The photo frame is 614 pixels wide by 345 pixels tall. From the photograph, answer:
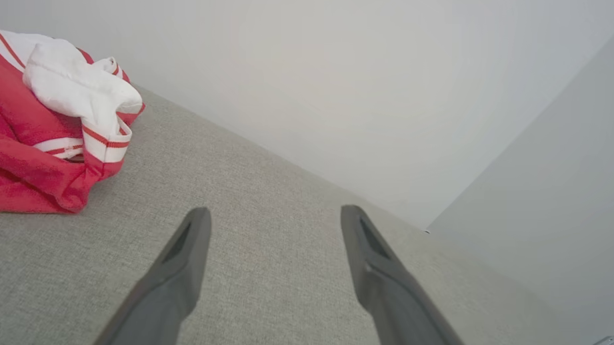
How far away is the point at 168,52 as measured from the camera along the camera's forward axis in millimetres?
529

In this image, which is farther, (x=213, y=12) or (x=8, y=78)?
(x=213, y=12)

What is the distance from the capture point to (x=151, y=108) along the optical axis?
383 millimetres

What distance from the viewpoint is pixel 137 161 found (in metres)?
0.291

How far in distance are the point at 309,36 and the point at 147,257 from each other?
1.453 ft

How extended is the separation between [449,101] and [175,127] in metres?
0.500

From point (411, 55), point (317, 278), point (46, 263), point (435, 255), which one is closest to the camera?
point (46, 263)

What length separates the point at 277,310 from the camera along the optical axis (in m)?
0.243

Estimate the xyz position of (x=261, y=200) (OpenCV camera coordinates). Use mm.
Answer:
(-46, 29, 330)

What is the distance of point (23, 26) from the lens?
0.474 metres

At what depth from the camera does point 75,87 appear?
0.209m

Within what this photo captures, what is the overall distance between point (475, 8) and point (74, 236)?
2.072 ft

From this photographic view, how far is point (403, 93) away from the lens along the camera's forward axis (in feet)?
2.010

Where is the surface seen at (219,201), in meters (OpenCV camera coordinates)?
(-0.082, 0.027, 0.301)

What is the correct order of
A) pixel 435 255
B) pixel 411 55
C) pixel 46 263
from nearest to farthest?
pixel 46 263 < pixel 435 255 < pixel 411 55

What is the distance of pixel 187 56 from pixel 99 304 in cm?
45.3

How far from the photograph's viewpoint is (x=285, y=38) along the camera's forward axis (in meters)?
0.538

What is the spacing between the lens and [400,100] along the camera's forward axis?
62.0 cm

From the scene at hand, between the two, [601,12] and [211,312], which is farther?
[601,12]

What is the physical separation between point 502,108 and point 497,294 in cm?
38.4

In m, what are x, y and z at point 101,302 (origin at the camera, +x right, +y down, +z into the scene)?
(-0.124, 0.079, 0.189)

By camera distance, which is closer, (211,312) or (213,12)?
(211,312)
